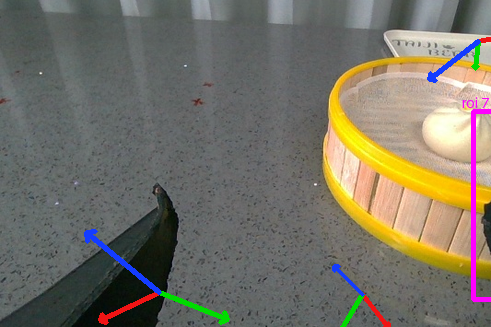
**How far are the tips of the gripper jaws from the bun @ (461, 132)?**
Around 21.9 cm.

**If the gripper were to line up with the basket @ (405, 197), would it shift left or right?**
Right.

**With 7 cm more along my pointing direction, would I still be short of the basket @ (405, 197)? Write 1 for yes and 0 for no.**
1

